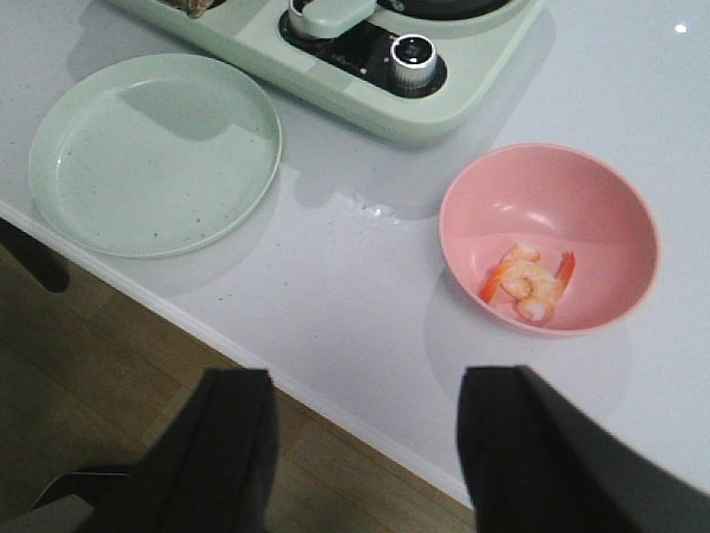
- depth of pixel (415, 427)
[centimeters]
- 37.0cm
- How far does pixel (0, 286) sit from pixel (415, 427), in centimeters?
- 117.2cm
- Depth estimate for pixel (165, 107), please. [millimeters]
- 471mm
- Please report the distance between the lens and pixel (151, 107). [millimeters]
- 471mm
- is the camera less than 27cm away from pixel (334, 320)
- no
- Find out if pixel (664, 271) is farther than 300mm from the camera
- yes
